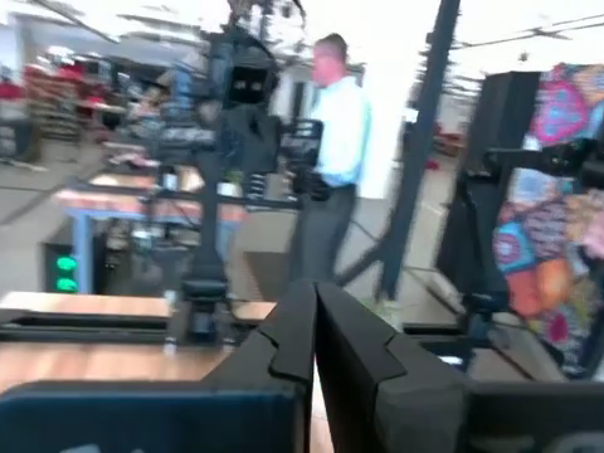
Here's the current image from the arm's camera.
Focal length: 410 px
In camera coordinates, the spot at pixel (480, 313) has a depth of ninety-four centimetres.
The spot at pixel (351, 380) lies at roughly seven centimetres from the camera.
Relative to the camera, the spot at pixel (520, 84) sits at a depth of two hundred ninety-six centimetres.
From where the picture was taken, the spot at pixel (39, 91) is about four hundred eighteen centimetres away.
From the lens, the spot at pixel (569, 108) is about two hundred eighty-one centimetres away.
